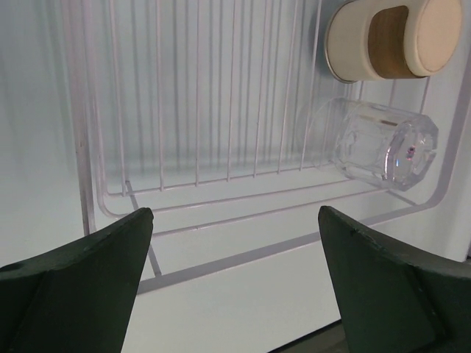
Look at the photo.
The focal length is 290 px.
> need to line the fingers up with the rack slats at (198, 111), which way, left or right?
My answer: left.
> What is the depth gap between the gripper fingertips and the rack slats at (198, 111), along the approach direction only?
Around 4.2 in to go.
